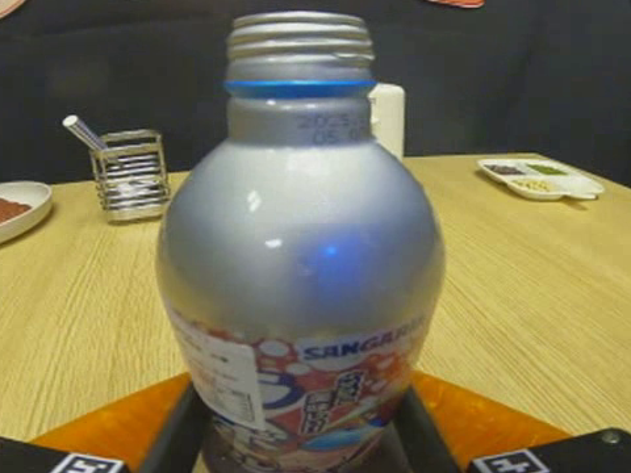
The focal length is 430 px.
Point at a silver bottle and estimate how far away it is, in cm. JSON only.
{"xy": [303, 250], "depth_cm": 8.4}
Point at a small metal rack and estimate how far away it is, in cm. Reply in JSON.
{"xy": [133, 178], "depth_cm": 37.0}
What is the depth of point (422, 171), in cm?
53.2
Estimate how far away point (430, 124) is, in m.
0.657
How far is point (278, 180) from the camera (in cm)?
8.8
